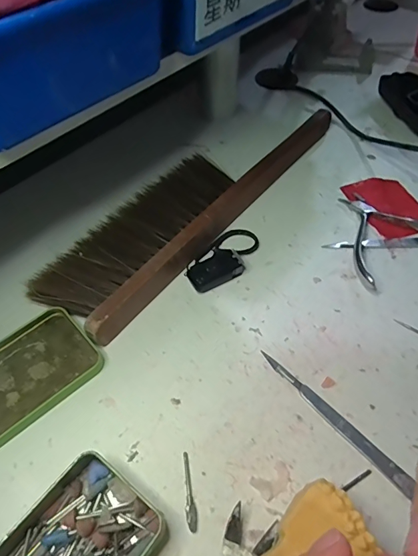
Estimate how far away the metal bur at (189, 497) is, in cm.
25.1
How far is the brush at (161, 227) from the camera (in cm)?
40.1
